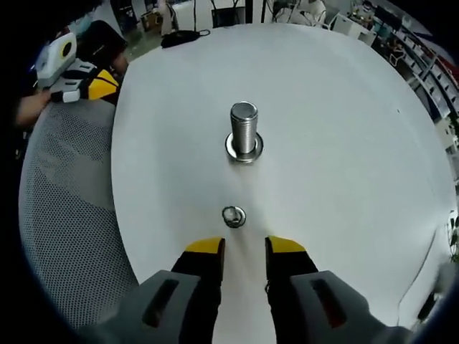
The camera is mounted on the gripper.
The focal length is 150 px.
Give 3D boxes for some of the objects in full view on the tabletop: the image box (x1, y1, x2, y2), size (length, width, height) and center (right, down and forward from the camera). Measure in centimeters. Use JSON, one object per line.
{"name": "silver metal bolt", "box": [230, 102, 258, 154], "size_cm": [1.8, 1.6, 6.8], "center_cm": [1.2, -2.9, 12.8]}

